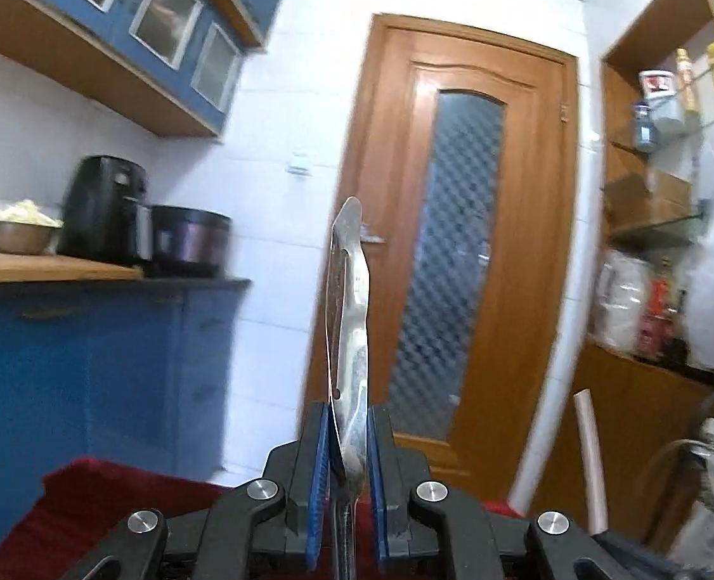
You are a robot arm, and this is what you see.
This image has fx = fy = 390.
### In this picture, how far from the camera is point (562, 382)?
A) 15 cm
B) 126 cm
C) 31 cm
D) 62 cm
B

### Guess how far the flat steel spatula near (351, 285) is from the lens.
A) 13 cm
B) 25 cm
A

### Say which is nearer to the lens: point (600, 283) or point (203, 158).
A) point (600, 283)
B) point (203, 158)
A

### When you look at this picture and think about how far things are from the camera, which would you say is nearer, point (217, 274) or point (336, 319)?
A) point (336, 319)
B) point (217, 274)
A

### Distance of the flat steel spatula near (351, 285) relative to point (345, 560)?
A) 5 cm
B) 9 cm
B

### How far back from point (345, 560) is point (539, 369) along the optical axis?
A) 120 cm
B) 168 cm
A

